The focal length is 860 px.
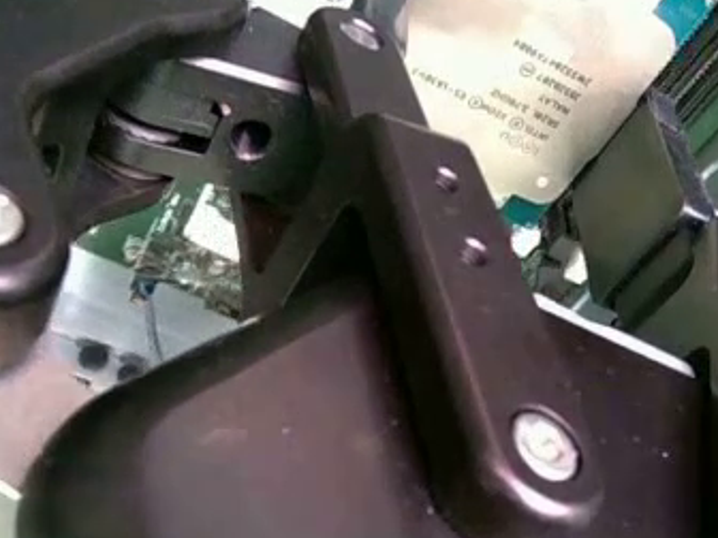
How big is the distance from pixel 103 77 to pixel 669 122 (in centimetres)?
8.7

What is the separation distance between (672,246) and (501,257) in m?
0.052

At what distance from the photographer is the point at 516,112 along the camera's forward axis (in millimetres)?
136

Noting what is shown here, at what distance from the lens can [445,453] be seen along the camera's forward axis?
6.0 cm

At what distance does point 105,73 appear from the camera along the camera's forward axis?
86mm

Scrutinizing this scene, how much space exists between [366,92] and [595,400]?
4.1cm

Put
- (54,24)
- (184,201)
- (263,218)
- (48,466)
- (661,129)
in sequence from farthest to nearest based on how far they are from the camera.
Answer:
(184,201)
(661,129)
(263,218)
(54,24)
(48,466)

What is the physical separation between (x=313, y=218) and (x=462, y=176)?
0.018 metres

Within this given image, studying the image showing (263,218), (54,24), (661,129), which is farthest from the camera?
(661,129)

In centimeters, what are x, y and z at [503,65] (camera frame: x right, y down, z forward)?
(2.2, -3.1, 13.2)

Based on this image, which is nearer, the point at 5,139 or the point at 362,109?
the point at 5,139

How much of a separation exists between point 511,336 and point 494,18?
0.074m

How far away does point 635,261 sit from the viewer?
4.82 inches

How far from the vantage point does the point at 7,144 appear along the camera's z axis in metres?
0.068

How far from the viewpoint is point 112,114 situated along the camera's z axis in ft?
0.327

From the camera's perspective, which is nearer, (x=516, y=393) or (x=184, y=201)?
(x=516, y=393)

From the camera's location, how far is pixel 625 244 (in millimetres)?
127

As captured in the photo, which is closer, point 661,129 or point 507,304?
point 507,304

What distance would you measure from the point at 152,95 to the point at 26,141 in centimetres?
3.1

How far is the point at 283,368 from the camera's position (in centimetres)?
6.4

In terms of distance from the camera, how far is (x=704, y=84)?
0.226 m

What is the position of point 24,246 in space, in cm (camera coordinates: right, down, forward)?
(-2.3, -0.1, 6.1)

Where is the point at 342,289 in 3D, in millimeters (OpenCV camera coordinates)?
(-1, 2, 75)
